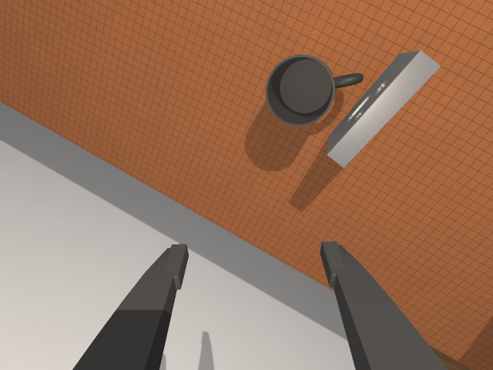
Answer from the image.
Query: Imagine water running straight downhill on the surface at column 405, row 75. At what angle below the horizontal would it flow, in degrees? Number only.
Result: 1
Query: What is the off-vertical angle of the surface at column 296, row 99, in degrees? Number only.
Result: 90
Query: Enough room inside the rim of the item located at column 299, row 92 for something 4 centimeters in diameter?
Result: yes
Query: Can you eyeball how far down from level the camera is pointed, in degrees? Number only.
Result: 63
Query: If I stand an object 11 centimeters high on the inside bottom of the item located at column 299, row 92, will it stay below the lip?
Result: no
